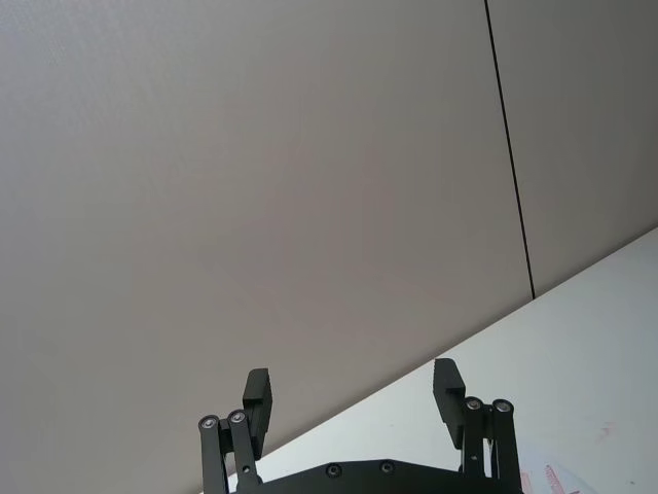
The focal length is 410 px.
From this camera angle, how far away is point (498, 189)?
52.2 centimetres

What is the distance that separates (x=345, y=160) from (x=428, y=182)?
0.111 m

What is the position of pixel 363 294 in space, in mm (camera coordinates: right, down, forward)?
(39, 51, 452)

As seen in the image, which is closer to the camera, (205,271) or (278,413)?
(205,271)

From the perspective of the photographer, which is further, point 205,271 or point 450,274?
point 450,274

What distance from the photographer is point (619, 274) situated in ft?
1.527

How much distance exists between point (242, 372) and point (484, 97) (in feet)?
1.384

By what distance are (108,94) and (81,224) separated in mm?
107

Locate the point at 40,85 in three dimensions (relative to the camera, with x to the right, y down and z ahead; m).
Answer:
(-0.216, -0.122, 0.301)

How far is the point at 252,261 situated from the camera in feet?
1.285

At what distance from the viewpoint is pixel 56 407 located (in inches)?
13.20

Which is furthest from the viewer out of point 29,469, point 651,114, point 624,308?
point 651,114

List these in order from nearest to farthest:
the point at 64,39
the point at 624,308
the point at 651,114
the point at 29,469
the point at 64,39 < the point at 29,469 < the point at 624,308 < the point at 651,114

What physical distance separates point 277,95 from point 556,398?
363mm

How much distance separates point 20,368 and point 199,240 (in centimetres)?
17.3

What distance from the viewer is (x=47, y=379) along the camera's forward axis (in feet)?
1.082

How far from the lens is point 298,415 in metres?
0.437

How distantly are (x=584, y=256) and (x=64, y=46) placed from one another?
69.7cm

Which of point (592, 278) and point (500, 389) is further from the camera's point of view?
point (592, 278)

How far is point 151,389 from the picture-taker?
1.204ft

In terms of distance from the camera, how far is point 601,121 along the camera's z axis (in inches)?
23.40

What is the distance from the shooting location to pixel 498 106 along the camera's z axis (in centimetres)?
50.1

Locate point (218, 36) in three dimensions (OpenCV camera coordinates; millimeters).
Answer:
(-95, -185, 350)
